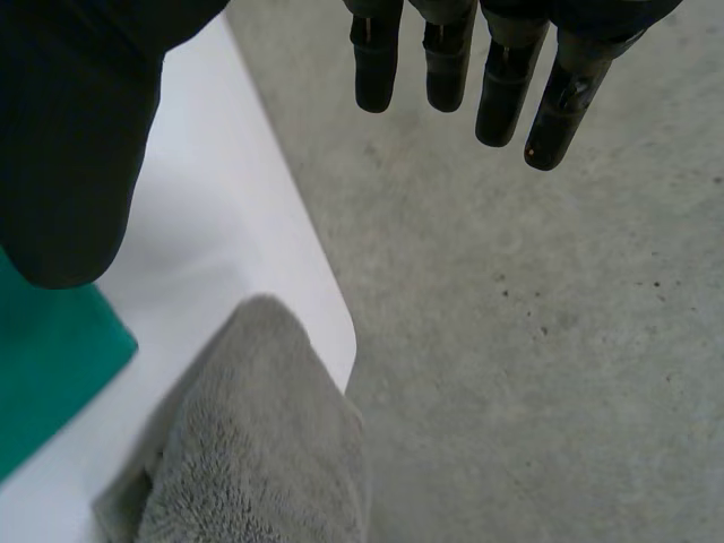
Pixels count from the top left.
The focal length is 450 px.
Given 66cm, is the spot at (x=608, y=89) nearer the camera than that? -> yes
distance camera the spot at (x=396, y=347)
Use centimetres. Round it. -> That's 63cm.
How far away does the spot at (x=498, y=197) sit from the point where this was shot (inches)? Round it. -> It's 21in away.
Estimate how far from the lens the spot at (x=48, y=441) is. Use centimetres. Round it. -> 18cm, roughly.
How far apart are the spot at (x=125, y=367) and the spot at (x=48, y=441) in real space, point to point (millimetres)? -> About 53mm, straight-line.
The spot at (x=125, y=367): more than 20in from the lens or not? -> no
